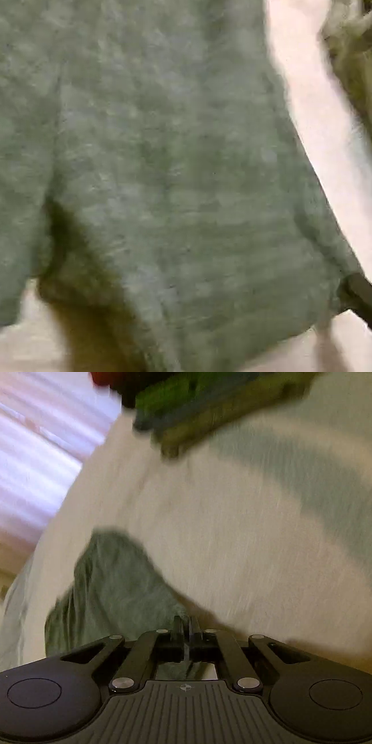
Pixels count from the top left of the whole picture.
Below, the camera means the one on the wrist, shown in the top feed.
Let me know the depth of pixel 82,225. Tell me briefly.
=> It's roughly 16.9 cm from the lens.
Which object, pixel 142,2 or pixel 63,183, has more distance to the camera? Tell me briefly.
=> The farther one is pixel 142,2.
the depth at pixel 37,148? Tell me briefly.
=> About 16.6 cm from the camera.
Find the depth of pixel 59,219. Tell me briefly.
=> Roughly 16.9 cm from the viewpoint.
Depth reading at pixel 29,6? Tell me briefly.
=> Pixel 29,6 sits about 17.6 cm away.
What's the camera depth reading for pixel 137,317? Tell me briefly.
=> Close to 16.6 cm.
